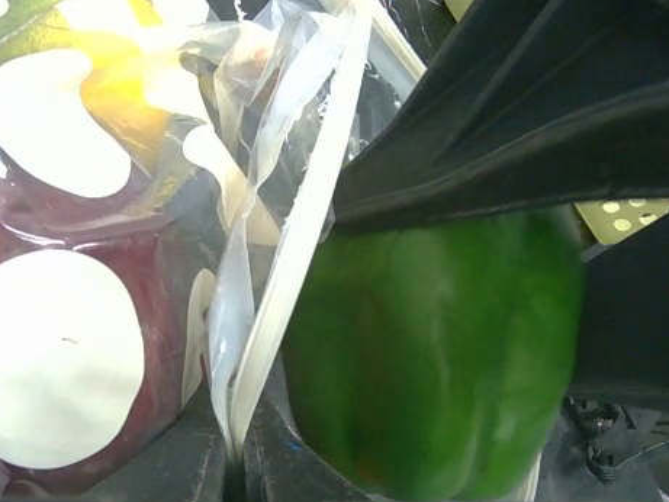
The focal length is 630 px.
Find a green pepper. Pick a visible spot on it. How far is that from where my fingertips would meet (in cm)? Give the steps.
Where the fingertips would meet: at (234, 394), depth ≈ 14.9 cm
Green pepper: at (428, 350), depth ≈ 13.9 cm
Forward = object depth − fingertip depth = 13.9 − 14.9 = -1.0 cm
Right of the fingertips ≈ 4.3 cm
Down from the fingertips ≈ -1.1 cm
Straight-line distance = √(forward² + right² + down²) = √((-1.0)² + 4.3² + (-1.1)²) = 4.5 cm
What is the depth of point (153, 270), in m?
0.106
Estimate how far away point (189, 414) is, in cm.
11.5
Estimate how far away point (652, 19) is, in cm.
10.4
